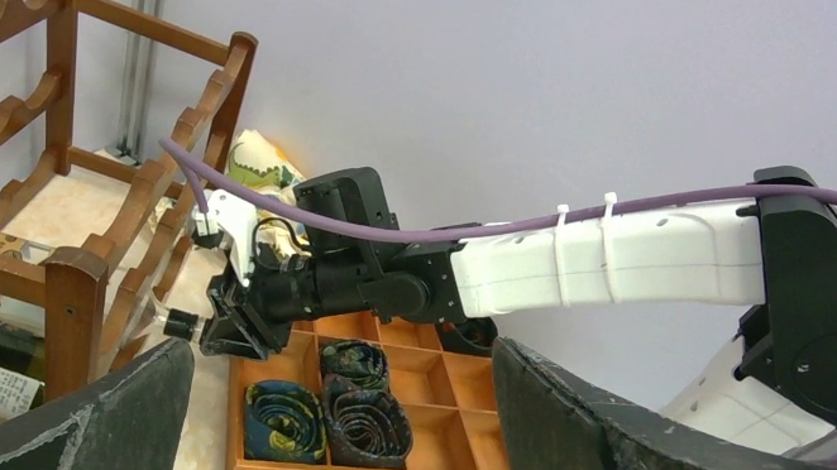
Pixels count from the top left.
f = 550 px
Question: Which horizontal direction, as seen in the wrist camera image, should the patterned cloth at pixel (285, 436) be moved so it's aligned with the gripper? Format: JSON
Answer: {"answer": "right"}

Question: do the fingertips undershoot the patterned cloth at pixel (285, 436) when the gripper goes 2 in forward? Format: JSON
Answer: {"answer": true}

